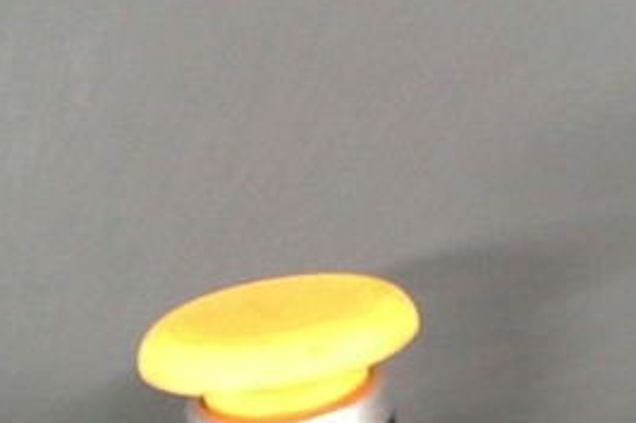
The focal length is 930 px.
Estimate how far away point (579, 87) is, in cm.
19.1
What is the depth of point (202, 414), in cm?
12.6
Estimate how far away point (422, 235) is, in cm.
19.4
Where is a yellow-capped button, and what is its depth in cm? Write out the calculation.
Position in the image: (283, 350)
Edge pixels: (142, 377), (416, 322)
Size in the image = √((416 − 142)² + (377 − 322)²) = 279 px
True size ≈ 3.9 cm
Distance from the camera = focal length × true size / size in the image = 930 × 3.9 / 279 = 13.0 cm
